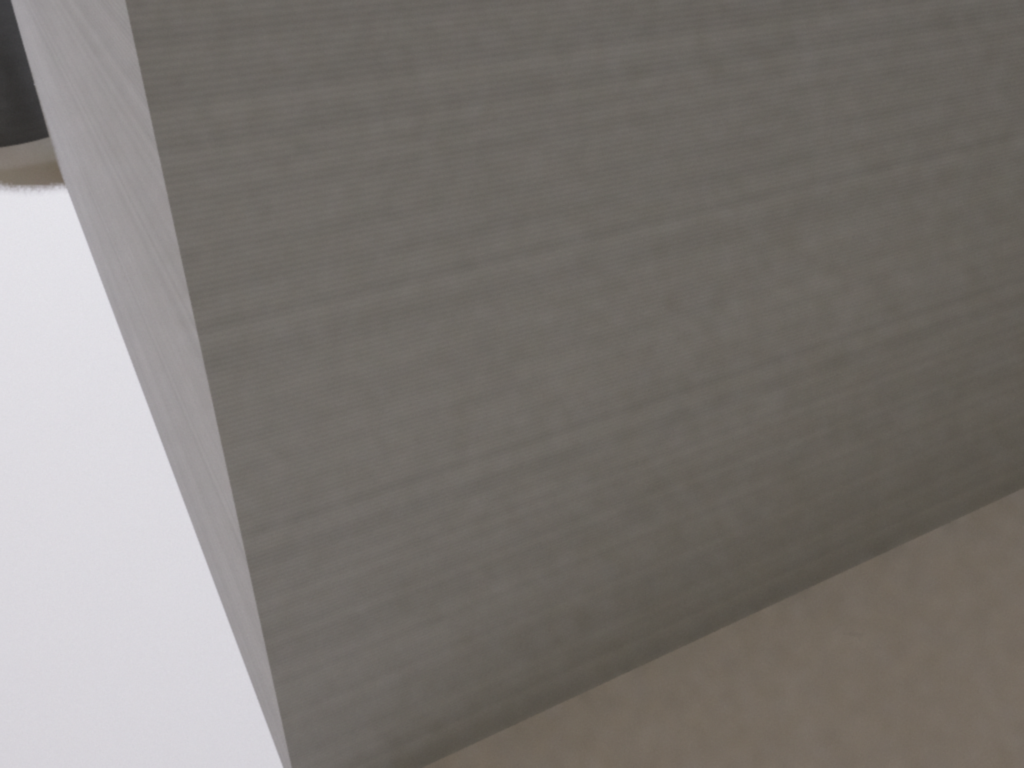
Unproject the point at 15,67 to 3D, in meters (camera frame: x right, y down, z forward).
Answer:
(-0.189, -0.120, 0.354)

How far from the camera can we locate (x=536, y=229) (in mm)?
100

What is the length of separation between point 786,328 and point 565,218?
4.4 centimetres

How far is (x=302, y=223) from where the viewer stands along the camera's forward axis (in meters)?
0.087

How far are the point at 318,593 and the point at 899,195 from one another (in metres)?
0.093

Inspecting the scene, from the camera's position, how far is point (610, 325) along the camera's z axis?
0.371 ft

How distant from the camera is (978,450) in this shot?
0.176 m

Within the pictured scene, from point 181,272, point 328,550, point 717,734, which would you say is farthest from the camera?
point 717,734

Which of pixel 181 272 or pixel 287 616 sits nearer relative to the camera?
pixel 181 272

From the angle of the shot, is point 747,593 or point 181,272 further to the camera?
point 747,593

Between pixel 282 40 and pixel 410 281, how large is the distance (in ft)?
0.089

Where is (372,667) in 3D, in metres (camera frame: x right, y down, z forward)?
(-0.018, 0.037, 0.123)

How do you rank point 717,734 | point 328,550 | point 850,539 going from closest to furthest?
point 328,550
point 717,734
point 850,539

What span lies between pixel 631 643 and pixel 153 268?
0.093 meters

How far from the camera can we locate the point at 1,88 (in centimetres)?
35.4

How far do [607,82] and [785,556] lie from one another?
97 millimetres

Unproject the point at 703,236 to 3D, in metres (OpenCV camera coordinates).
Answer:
(0.023, -0.018, 0.113)

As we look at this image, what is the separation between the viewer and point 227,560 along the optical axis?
12.8 centimetres

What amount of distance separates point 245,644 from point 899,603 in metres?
0.113

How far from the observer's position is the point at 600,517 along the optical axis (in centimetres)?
13.1

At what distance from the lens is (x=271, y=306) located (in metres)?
0.090

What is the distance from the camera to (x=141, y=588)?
0.170 meters

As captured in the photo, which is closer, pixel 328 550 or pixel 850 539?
pixel 328 550
